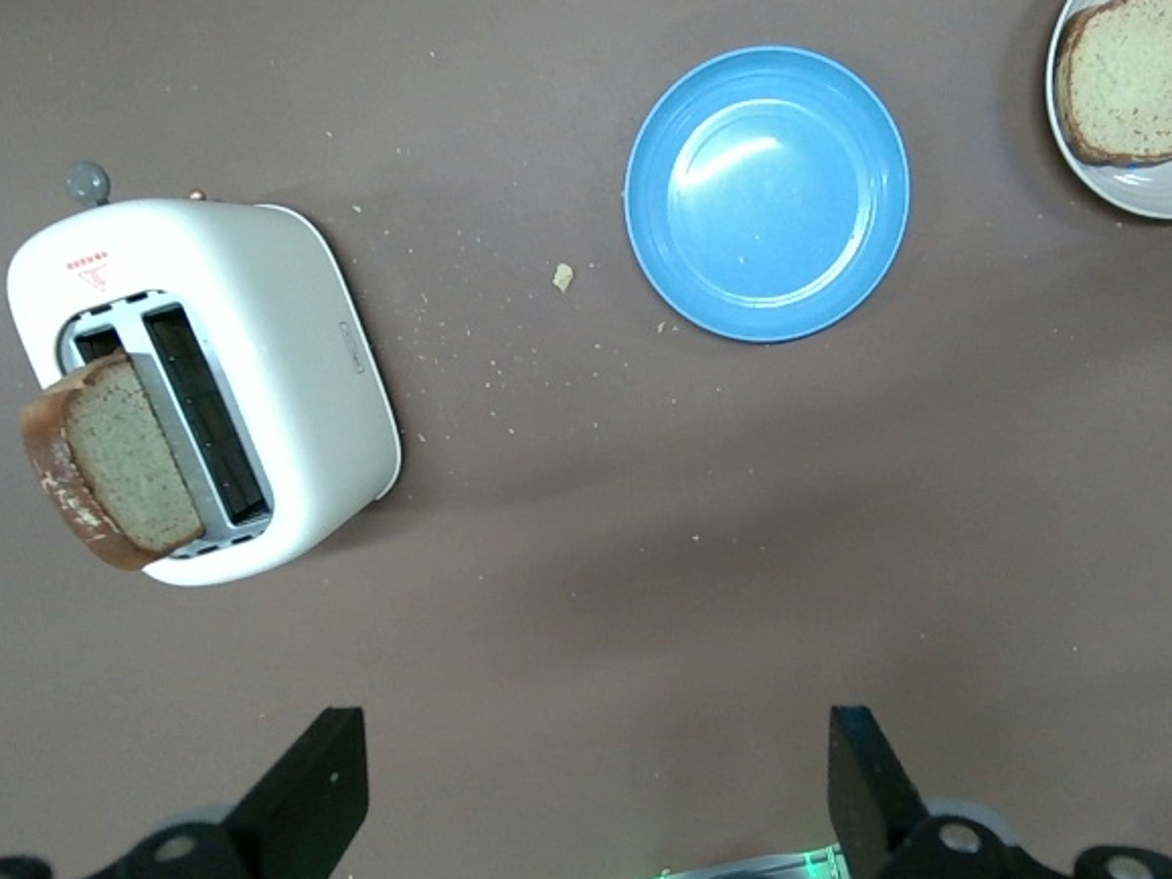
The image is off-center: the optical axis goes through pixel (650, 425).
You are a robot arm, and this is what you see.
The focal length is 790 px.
**Using a camera-centered coordinate system with x right, y up, z forward, where is the toaster, in meters?**
-0.236, 0.071, 0.430

**Give the 3D coordinates of the slice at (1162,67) relative to the camera origin, in meters, with the axis convention x right, y up, z forward.**
0.350, 0.244, 0.530

